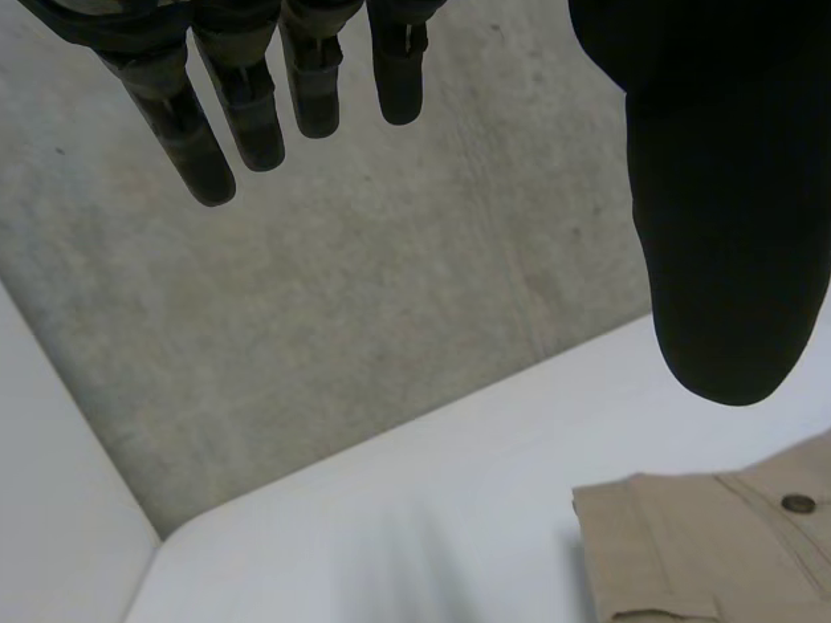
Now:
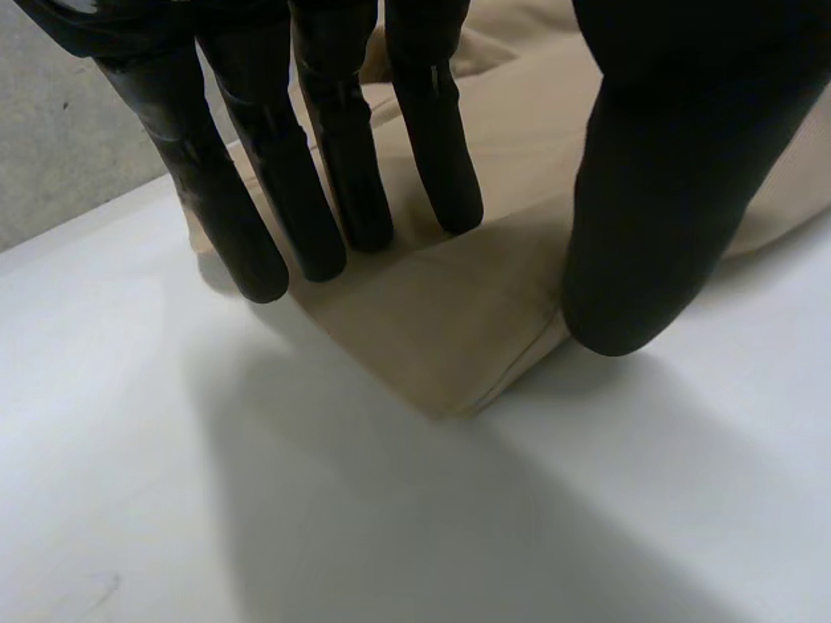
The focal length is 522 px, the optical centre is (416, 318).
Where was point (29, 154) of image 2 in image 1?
[349, 392]
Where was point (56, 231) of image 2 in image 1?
[357, 456]
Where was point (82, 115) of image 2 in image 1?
[389, 364]
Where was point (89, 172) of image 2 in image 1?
[385, 405]
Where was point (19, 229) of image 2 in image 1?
[330, 446]
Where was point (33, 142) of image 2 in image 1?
[353, 384]
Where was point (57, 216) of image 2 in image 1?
[357, 437]
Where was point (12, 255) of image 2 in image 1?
[328, 477]
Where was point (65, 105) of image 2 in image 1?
[379, 357]
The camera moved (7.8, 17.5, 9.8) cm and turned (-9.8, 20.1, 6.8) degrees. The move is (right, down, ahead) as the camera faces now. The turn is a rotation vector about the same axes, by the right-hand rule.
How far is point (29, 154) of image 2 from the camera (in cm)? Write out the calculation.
In image 1: (349, 392)
Lens distortion: small
With the camera's turn undone = (349, 392) rotated by (9.8, -20.1, -6.8) degrees = (153, 325)
Disparity in y = 325 - 154 = 171 px
Pixels from centre = 325 - 318 = 7 px
Depth = (focal length · move down - pixels from centre · move ahead) / disparity = (522 · 17.5 - 7 · 9.8) / 171 = (9135 - 68.6) / 171 = 9066.4 / 171 = 53.0 cm
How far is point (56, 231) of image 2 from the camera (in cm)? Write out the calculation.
In image 1: (357, 456)
Lens distortion: small
With the camera's turn undone = (357, 456) rotated by (9.8, -20.1, -6.8) degrees = (174, 390)
Disparity in y = 390 - 231 = 159 px
Pixels from centre = 390 - 318 = 72 px
Depth = (focal length · move down - pixels from centre · move ahead) / disparity = (522 · 17.5 - 72 · 9.8) / 159 = (9135 - 705.6) / 159 = 8429.4 / 159 = 53.0 cm
